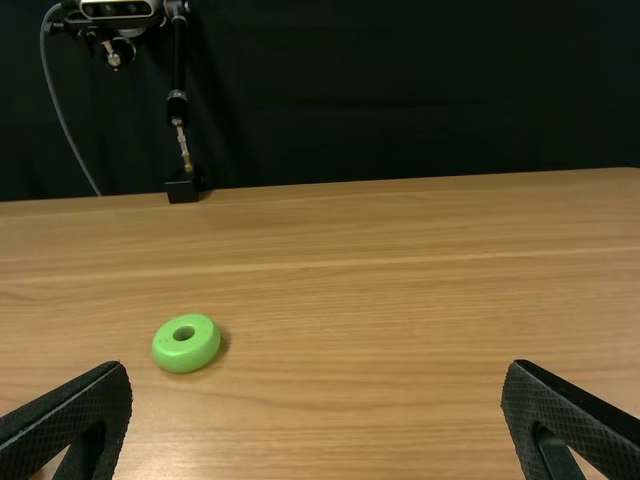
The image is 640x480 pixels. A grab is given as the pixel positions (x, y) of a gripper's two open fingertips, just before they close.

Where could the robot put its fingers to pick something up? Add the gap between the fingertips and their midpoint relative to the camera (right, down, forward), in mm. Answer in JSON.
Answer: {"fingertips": [[142, 366], [232, 332]], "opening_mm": 75, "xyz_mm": [-102, 88, 319]}

